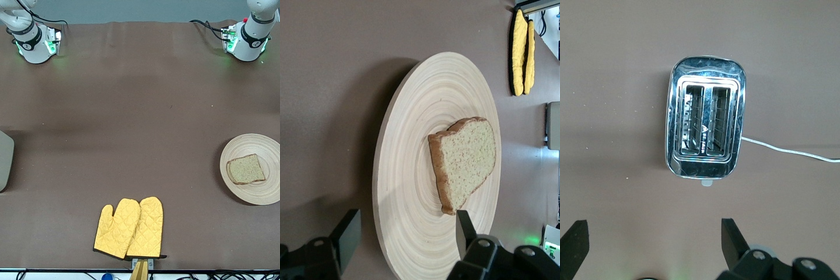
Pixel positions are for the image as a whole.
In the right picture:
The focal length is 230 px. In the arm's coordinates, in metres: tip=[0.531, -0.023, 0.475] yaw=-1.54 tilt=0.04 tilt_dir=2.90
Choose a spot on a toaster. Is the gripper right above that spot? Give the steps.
Toaster: pixel (706, 133)
Going straight down, the gripper lands at: (664, 147)
Offset right in the picture ~ 0.085 m
Offset up in the picture ~ 0.027 m
Picture right, in the arm's axes = (cos(yaw), sin(yaw)) = (cos(-1.54), sin(-1.54)) = (0.031, -1.000)
Picture up, in the arm's axes = (-sin(yaw), cos(yaw)) = (1.000, 0.031)
Move = offset right * picture right + offset up * picture up = 0.085 * (0.031, -1.000) + 0.027 * (1.000, 0.031) = (0.030, -0.084) m
Target = tip + move = (0.531, -0.023) + (0.030, -0.084) = (0.561, -0.107) m
Length of the move = sqrt(0.030**2 + (-0.084)**2) = 0.089 m
Lined up (within 0.02 m)? 0.089 >= 0.02, so no
